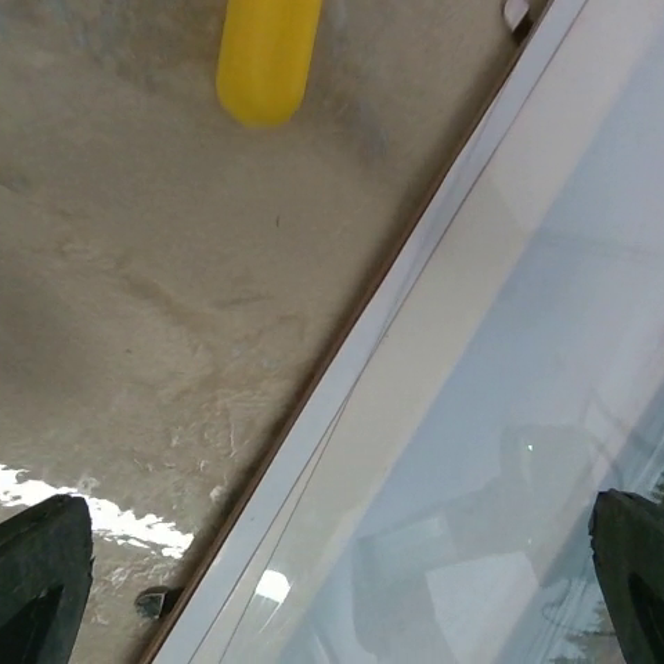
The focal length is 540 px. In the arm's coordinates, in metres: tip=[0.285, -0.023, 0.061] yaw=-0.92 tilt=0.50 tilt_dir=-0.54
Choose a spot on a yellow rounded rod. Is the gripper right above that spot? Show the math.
Yellow rounded rod: pixel (267, 44)
Going straight down, the gripper lands at: (251, 418)
Error right in the image ≈ 0.001 m
Error up in the image ≈ 0.084 m
Image right, in the arm's axes = (cos(yaw), sin(yaw)) = (cos(-0.92), sin(-0.92)) = (0.606, -0.796)
Image up, in the arm's axes = (-sin(yaw), cos(yaw)) = (0.796, 0.606)
Move = error right × image right + error up × image up = 0.001 × (0.606, -0.796) + 0.084 × (0.796, 0.606) = (0.067, 0.050) m
Target = tip + move = (0.285, -0.023) + (0.067, 0.050) = (0.352, 0.027) m
Distance to move = √(0.067² + 0.050²) = 0.084 m
Lined up (within 0.02 m)? 0.084 ≥ 0.02, so no
